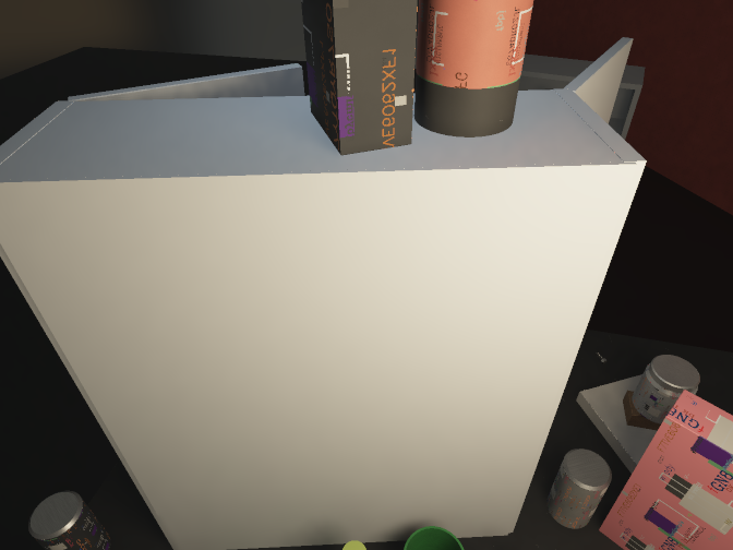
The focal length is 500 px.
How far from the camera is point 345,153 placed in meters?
0.392

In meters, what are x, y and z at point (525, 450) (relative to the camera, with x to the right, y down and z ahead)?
(0.196, 0.216, 0.614)

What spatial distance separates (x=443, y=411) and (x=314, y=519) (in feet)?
0.945

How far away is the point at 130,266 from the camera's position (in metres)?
0.419

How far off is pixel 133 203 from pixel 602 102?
565mm

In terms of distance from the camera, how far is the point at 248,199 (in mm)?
383

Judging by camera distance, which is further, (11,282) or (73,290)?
(11,282)

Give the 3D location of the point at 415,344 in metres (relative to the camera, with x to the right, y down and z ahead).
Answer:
(0.048, 0.068, 0.489)

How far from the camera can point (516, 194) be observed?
388 mm

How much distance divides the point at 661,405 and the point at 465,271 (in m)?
0.584

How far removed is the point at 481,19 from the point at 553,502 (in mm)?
697

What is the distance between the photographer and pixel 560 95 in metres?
0.490

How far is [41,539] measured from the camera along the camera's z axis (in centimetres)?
65.5

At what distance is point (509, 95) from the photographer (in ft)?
1.336

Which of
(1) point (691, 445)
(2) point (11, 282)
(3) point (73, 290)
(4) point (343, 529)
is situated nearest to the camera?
(3) point (73, 290)

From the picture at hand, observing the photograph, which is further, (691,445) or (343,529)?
(343,529)

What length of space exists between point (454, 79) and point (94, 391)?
18.02 inches

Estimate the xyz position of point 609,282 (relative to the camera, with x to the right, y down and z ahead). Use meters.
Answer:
(1.131, 0.033, 2.313)

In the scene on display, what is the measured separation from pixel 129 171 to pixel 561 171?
0.325m

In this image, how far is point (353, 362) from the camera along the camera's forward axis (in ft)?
1.649

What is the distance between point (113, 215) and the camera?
1.272 feet

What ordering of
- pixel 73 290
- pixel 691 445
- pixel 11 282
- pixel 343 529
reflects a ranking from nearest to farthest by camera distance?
pixel 73 290
pixel 691 445
pixel 343 529
pixel 11 282
